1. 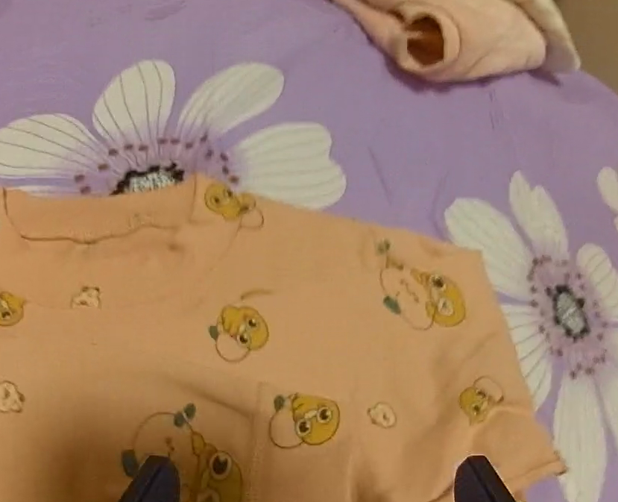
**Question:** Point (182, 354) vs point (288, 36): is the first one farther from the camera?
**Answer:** No.

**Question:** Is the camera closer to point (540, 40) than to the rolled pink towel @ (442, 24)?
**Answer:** No.

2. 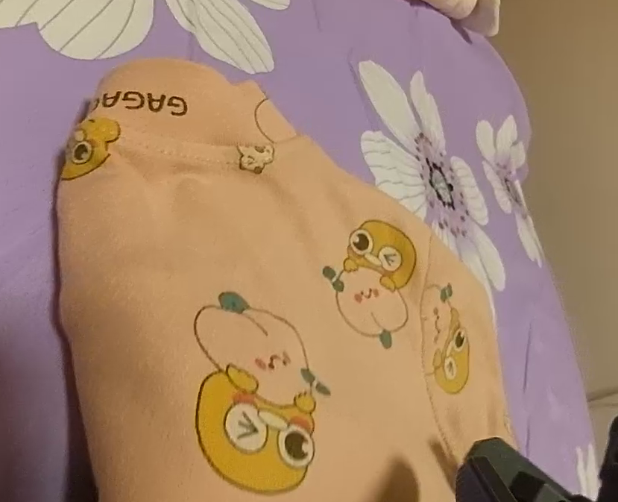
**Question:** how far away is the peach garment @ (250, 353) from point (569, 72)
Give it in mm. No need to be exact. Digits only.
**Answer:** 1263

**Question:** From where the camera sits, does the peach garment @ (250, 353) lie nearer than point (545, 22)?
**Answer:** Yes.

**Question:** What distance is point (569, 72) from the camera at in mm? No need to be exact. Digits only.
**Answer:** 1020

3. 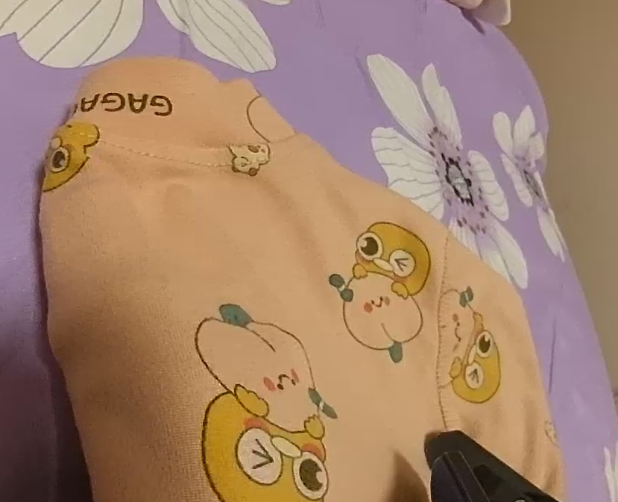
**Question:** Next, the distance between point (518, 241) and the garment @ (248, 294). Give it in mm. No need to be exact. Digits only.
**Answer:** 368

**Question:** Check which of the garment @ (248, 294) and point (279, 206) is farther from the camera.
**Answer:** point (279, 206)

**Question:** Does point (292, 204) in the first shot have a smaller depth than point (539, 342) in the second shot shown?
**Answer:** Yes.

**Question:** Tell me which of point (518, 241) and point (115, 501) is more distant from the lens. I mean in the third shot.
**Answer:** point (518, 241)

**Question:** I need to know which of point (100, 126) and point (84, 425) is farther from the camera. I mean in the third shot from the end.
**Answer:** point (100, 126)

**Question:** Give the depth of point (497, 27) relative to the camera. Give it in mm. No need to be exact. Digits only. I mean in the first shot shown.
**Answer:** 334

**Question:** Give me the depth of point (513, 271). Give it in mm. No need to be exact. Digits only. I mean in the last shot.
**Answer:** 353

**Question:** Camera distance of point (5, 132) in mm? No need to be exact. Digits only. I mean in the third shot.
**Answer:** 105

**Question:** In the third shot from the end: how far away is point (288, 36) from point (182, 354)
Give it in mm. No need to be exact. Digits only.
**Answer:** 254

